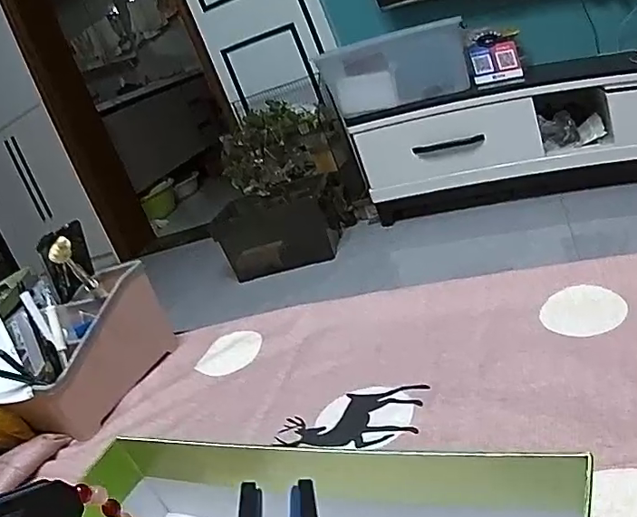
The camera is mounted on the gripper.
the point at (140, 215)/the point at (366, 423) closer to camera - The point at (366, 423).
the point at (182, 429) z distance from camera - 44 cm.
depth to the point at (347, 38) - 197 cm.
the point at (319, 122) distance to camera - 197 cm.
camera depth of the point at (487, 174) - 174 cm.
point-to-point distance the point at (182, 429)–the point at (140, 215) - 263 cm.
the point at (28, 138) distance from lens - 254 cm.
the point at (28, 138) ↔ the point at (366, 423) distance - 274 cm.
